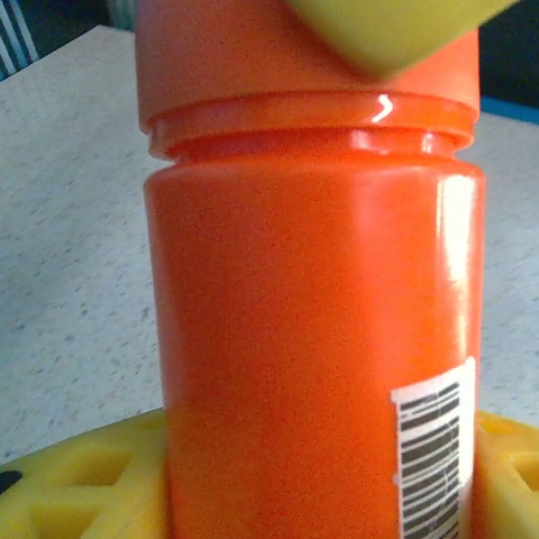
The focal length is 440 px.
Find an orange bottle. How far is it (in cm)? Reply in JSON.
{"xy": [307, 313], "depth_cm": 5.0}
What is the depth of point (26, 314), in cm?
27.8
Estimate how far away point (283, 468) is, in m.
0.052
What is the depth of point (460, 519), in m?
0.061
